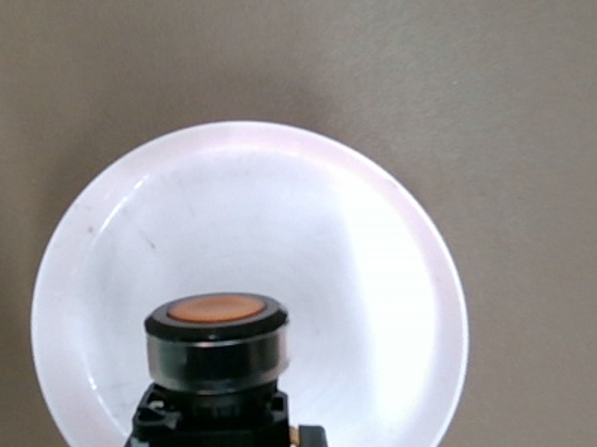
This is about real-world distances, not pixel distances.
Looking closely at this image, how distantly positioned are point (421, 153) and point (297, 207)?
5.6 cm

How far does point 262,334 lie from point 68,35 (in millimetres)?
177

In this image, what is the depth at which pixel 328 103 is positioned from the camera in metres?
0.241

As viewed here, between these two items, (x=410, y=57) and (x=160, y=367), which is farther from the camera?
(x=410, y=57)

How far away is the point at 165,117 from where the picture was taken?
243mm

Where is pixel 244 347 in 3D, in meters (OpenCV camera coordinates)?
(-0.012, 0.027, 0.122)

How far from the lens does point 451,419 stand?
0.238 meters

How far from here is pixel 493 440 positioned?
25.7 cm

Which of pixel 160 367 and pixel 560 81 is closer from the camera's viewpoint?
pixel 160 367

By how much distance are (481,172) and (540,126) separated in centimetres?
3.0

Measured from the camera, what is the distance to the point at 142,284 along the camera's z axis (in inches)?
9.62

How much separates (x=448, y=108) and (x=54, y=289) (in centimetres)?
18.1

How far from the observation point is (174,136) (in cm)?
22.8

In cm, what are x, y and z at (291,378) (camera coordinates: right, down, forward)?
(-0.3, 6.7, 24.8)

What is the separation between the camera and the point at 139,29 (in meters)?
0.239

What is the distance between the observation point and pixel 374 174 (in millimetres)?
228
